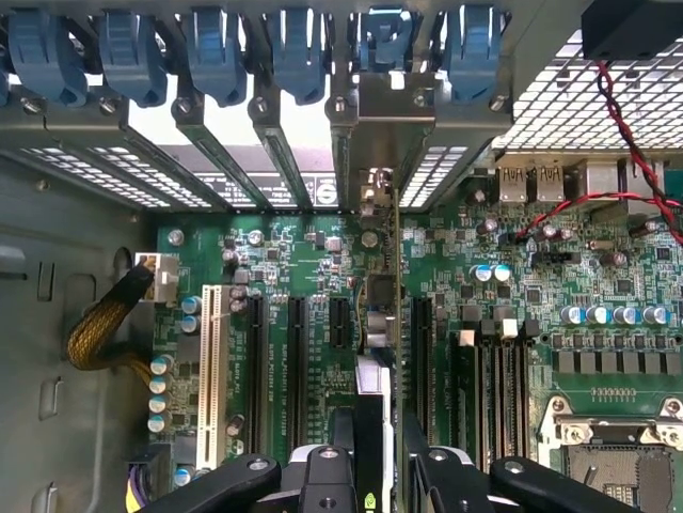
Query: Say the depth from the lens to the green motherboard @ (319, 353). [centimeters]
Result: 21 centimeters
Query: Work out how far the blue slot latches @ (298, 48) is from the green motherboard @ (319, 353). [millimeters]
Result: 151 millimeters
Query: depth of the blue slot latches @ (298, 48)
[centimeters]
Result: 9 centimeters
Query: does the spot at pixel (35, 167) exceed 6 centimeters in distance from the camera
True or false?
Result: true
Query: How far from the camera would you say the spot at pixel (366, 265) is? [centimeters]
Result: 22 centimeters
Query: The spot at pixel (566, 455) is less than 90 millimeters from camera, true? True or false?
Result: false
